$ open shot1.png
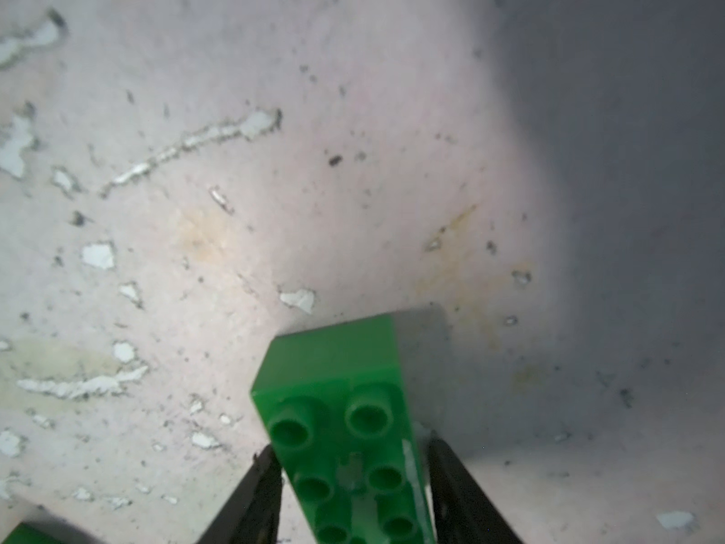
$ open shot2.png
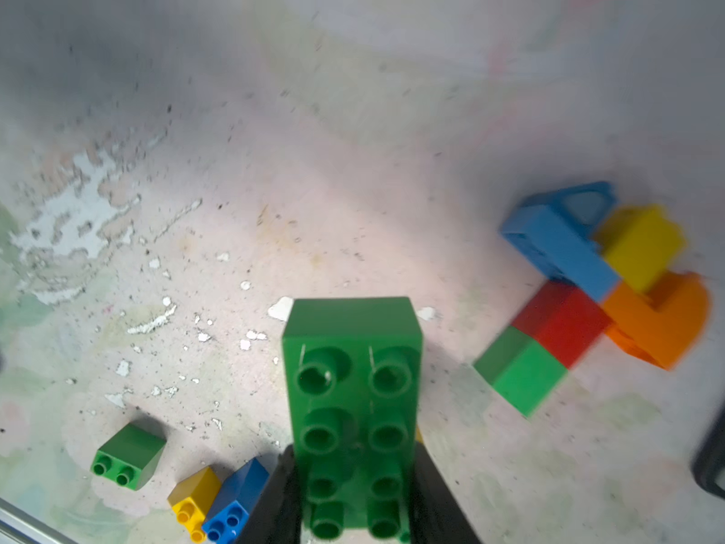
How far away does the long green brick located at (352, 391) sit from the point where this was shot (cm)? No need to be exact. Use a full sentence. The camera's distance to the long green brick located at (352, 391) comes out to 7 cm.
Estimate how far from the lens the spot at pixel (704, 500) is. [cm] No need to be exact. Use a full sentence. In this image, the depth of the spot at pixel (704, 500) is roughly 25 cm.
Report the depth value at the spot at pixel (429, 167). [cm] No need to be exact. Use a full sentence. The spot at pixel (429, 167) has a depth from the camera of 21 cm.
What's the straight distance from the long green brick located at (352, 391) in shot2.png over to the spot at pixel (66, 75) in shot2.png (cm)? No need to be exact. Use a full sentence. distance from the long green brick located at (352, 391) in shot2.png to the spot at pixel (66, 75) in shot2.png is roughly 27 cm
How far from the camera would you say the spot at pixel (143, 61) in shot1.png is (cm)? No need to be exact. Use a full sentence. Looking through the camera, the spot at pixel (143, 61) in shot1.png is about 6 cm away.
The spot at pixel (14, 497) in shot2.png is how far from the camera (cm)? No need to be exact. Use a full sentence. Seen from the camera, the spot at pixel (14, 497) in shot2.png lies at a depth of 22 cm.
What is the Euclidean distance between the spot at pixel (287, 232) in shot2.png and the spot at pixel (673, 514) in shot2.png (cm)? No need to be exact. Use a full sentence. Going straight from the spot at pixel (287, 232) in shot2.png to the spot at pixel (673, 514) in shot2.png covers 37 cm.
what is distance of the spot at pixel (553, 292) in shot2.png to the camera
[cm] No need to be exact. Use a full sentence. The camera sees the spot at pixel (553, 292) in shot2.png at a depth of 21 cm.
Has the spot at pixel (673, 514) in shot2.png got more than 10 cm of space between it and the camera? yep
